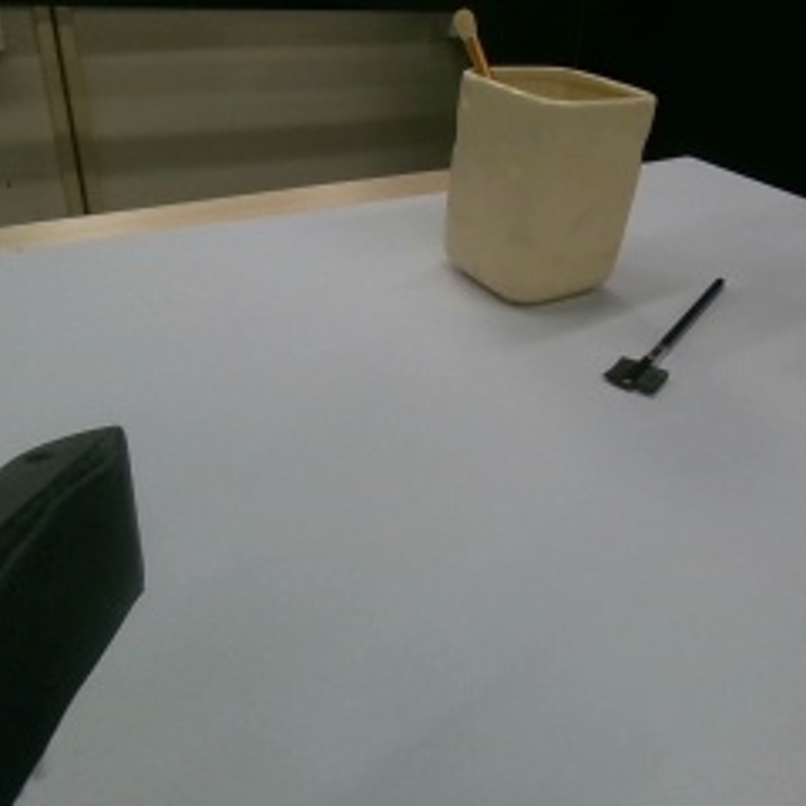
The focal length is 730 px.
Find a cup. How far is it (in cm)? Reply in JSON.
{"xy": [552, 122], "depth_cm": 34.4}
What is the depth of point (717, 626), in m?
0.229
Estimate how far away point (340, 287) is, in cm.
40.4
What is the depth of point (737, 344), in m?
0.391
